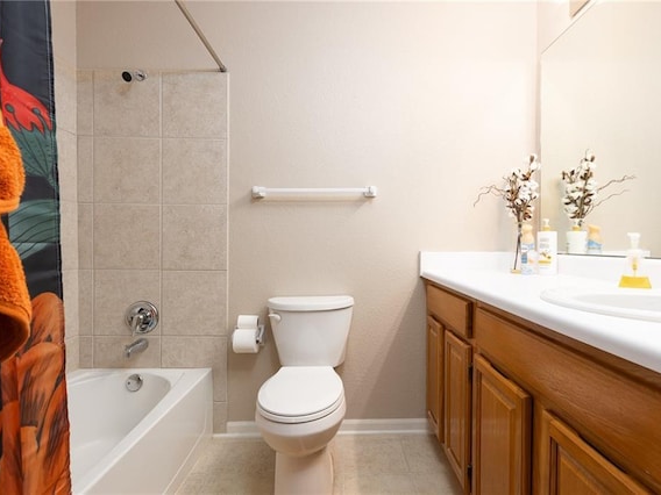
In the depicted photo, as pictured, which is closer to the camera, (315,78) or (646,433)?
(646,433)

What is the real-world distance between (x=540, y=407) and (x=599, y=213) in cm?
98

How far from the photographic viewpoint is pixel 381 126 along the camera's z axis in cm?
168

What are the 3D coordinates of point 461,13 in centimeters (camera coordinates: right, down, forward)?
(68, -121, 165)

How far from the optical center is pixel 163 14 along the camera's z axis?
5.53ft

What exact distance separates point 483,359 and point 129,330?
1639 millimetres

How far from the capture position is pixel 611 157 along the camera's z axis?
1.21 meters

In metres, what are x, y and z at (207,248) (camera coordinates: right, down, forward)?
(-0.62, 0.00, 1.68)

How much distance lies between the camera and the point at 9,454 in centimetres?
46

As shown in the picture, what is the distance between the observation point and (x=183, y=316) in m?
1.68

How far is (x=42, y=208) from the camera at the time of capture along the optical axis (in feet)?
1.65

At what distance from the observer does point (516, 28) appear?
165 centimetres

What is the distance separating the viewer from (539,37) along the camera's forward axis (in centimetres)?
165

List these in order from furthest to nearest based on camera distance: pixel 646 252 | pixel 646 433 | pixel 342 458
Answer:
pixel 342 458, pixel 646 252, pixel 646 433

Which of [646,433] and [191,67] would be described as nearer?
[646,433]

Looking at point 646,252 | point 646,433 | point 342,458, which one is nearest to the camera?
point 646,433

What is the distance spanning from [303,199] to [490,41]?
4.20 ft

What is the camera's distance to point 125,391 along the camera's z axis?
1.62 metres

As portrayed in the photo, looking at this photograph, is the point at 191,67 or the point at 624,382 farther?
the point at 191,67

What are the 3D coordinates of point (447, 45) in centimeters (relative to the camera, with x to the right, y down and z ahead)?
(61, -105, 166)

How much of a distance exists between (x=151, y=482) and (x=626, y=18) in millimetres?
2380

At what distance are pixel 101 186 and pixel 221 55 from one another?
2.94ft

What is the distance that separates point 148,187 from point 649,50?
6.95 ft
